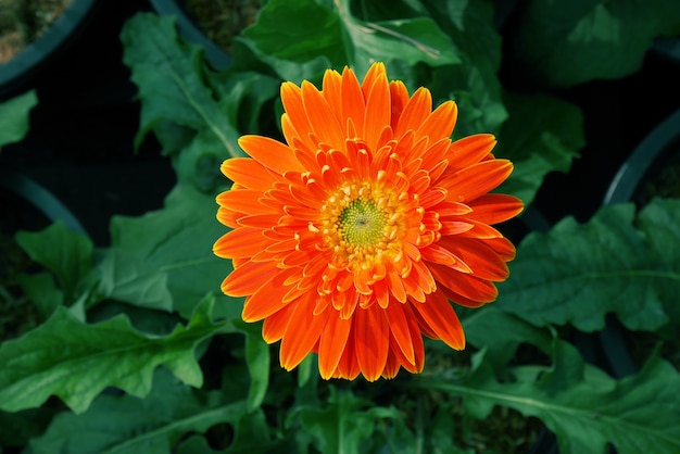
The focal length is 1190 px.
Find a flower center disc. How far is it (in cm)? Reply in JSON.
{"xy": [362, 224], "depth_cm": 39.5}
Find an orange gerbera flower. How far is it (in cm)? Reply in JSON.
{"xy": [364, 226], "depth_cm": 39.4}
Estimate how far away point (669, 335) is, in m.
0.528
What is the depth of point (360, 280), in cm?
37.5
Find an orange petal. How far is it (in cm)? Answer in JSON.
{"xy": [377, 112], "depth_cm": 36.9}
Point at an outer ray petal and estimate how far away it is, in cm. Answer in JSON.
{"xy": [372, 341], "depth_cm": 38.0}
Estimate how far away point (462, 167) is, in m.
0.372
